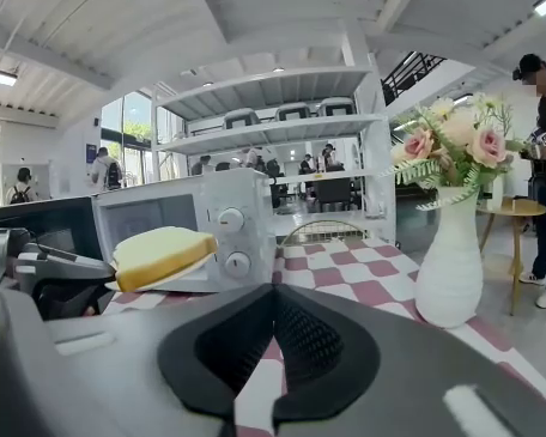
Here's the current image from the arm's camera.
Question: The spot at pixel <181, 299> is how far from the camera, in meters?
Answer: approx. 0.36 metres

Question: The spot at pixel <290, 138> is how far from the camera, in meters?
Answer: approx. 1.68 metres

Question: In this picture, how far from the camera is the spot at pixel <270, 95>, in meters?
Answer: approx. 1.48 metres

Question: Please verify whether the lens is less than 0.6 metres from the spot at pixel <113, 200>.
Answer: yes

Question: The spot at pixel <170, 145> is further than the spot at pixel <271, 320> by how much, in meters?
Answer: approx. 1.27 metres

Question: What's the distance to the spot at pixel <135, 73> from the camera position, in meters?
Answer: approx. 1.71 metres

